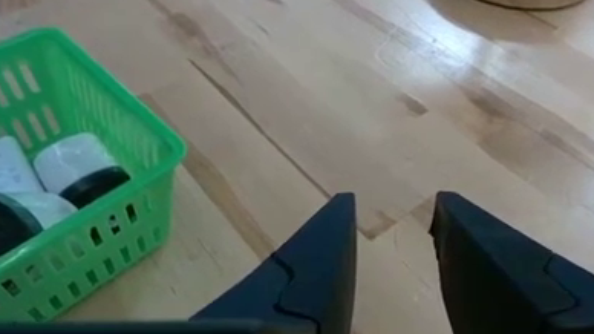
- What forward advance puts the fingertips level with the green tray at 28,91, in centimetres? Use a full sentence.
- Only counting the approach direction, the green tray at 28,91 is forward of the fingertip plane by 12.8 cm.
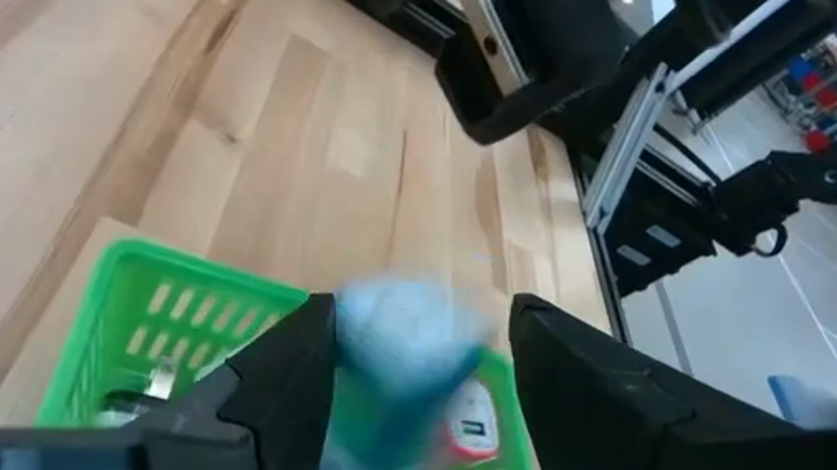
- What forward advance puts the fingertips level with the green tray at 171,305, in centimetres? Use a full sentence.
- Only counting the approach direction, the green tray at 171,305 is forward of the fingertip plane by 4.9 cm.
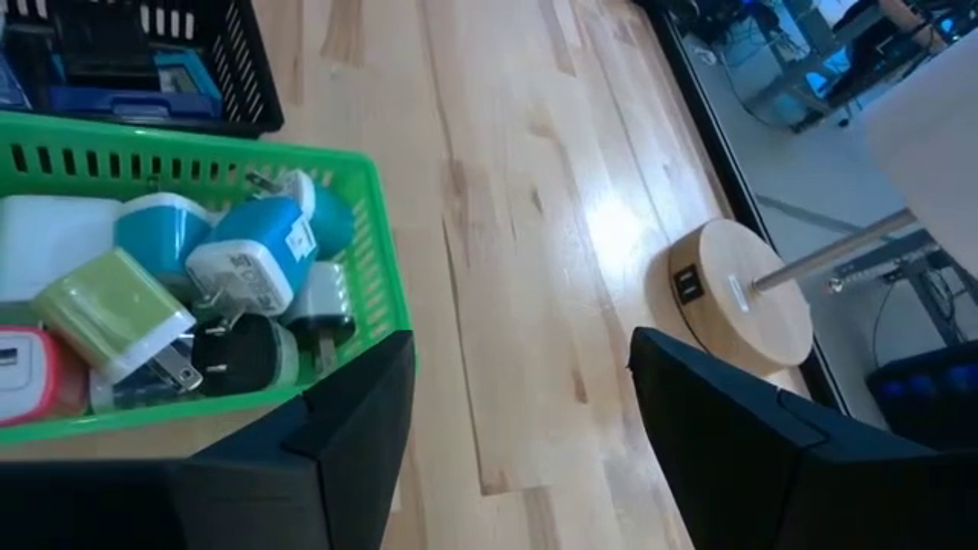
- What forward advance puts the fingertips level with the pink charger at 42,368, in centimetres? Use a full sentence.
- Only counting the approach direction, the pink charger at 42,368 is forward of the fingertip plane by 3.0 cm.
